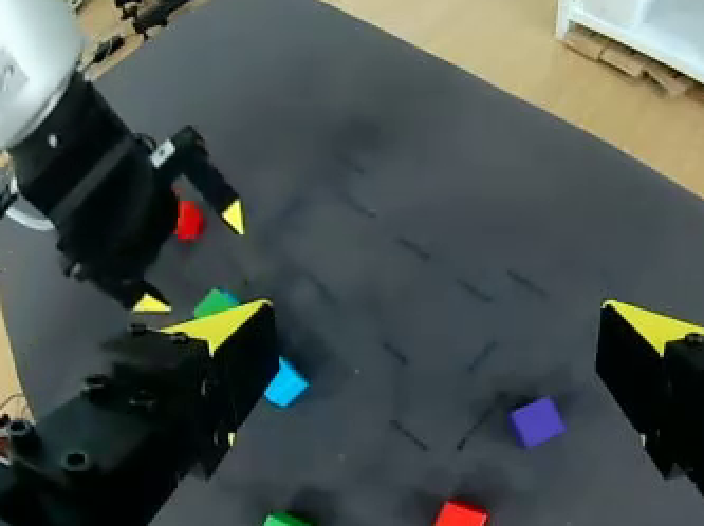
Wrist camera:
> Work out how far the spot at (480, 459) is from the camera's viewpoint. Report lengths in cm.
Around 31.4 centimetres.
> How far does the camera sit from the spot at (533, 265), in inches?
I'd estimate 14.5 inches.
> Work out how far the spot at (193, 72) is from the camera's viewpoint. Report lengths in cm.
I'd say 61.0 centimetres.
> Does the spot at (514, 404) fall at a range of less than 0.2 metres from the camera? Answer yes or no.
no
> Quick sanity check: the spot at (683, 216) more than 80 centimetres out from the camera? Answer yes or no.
no
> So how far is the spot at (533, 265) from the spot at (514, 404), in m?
Approximately 0.125 metres.
